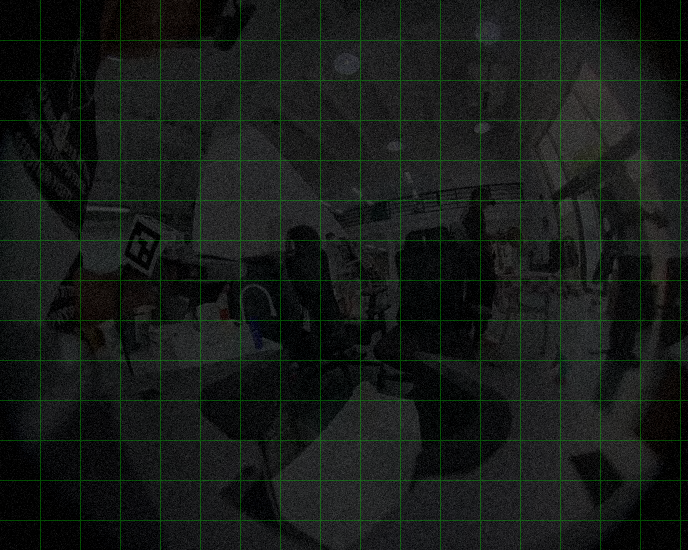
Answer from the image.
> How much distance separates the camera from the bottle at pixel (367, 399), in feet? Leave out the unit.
1.2
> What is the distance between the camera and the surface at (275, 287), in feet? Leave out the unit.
4.0
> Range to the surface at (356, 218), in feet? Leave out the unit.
22.3
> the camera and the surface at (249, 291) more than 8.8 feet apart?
nope
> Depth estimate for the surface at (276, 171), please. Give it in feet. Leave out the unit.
9.2
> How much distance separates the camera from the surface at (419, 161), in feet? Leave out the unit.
17.5
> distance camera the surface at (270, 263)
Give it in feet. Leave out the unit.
3.9
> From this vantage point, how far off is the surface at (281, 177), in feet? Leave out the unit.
9.6
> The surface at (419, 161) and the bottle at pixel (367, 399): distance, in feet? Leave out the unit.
24.5
